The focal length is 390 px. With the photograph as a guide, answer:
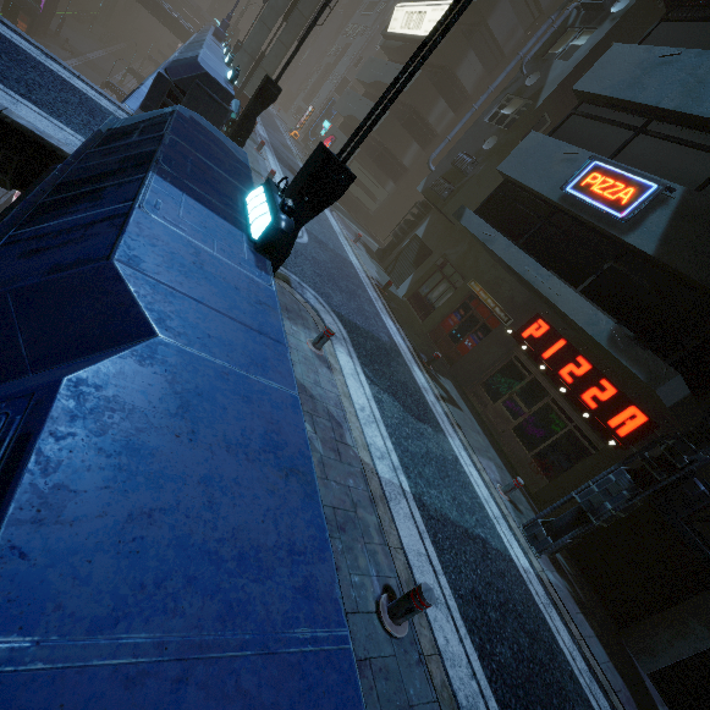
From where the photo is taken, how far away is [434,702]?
404cm

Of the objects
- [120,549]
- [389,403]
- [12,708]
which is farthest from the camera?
[389,403]

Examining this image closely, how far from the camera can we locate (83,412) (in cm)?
142

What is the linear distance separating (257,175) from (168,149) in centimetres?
1311

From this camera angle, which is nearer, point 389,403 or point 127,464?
point 127,464

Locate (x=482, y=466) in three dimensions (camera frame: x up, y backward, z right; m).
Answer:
(-2.92, -10.18, 3.34)

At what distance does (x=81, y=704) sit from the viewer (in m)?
0.90

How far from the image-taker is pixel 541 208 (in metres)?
11.7

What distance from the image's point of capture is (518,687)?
5119mm

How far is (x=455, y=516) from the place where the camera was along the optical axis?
7.26 m

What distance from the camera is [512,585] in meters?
6.91

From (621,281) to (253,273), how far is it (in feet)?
30.0

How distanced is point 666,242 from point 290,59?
37.6 feet

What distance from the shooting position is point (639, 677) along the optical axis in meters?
7.77

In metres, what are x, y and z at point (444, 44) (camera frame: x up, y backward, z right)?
(19.47, -24.85, 5.62)

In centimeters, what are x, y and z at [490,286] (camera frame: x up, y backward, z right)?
(268, -1534, 533)

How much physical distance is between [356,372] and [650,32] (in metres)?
13.2

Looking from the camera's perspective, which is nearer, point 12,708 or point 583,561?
point 12,708

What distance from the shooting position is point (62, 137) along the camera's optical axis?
7067 millimetres

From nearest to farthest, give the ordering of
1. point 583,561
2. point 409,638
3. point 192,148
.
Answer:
1. point 409,638
2. point 192,148
3. point 583,561

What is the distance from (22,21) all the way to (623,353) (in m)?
60.5

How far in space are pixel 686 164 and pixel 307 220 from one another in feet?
30.5

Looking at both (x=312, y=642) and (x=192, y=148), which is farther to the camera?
(x=192, y=148)
